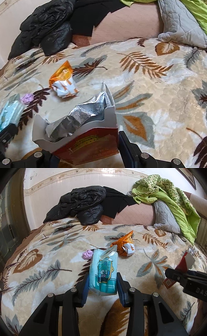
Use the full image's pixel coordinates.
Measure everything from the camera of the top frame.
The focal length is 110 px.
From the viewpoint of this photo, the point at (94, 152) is 0.088 metres away.
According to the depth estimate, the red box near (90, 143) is 0.078 metres from the camera.
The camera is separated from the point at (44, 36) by 0.473 metres.
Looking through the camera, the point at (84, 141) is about 0.073 metres away.
